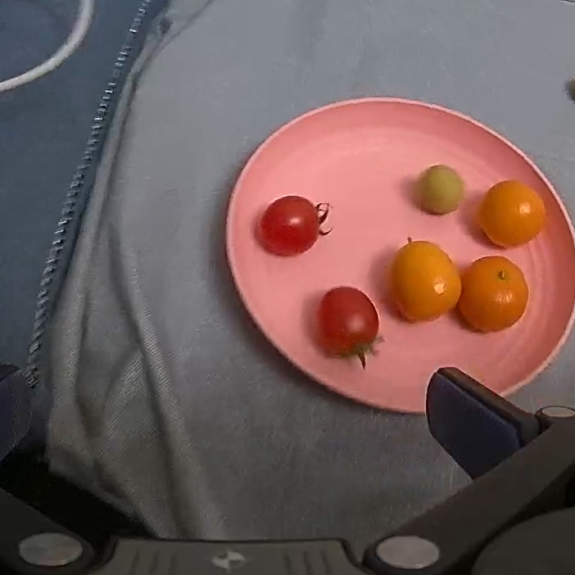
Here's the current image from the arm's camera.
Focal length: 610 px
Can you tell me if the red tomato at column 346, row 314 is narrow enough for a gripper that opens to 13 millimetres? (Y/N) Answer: N
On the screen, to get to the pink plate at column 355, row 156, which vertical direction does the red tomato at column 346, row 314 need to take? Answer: up
